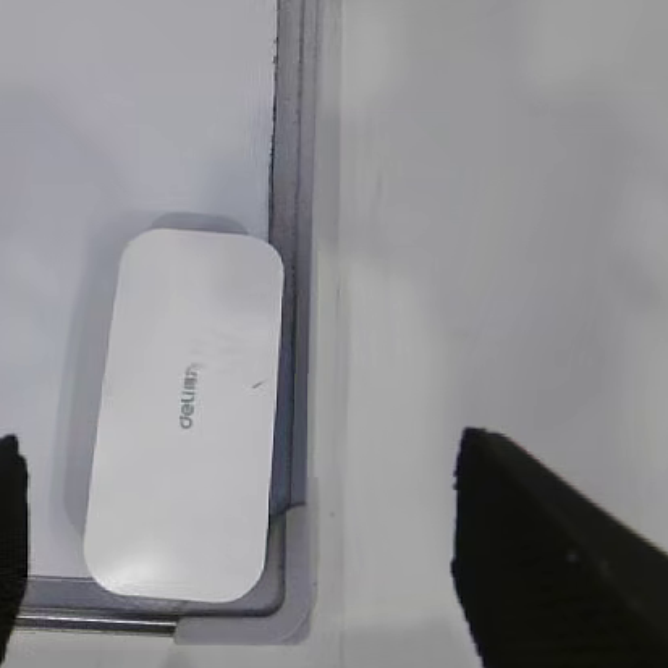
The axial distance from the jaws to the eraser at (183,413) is 14 cm.
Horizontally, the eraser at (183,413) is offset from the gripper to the left.
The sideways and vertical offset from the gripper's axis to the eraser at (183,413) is 2 cm to the left and 7 cm down.
